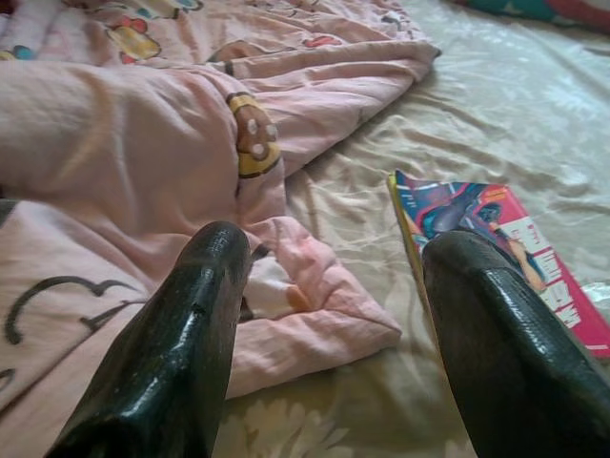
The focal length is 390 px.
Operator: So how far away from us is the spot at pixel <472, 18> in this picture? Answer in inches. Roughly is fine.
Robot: Roughly 38 inches from the viewpoint.
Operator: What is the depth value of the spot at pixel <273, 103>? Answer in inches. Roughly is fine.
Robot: I'd say 16 inches.
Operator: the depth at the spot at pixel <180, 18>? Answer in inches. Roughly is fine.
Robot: Roughly 25 inches from the viewpoint.
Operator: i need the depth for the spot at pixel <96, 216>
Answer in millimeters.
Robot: Estimated at 254 millimeters.
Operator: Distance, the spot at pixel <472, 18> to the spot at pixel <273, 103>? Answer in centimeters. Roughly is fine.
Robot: Around 83 centimeters.
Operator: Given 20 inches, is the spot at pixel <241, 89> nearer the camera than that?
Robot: Yes.
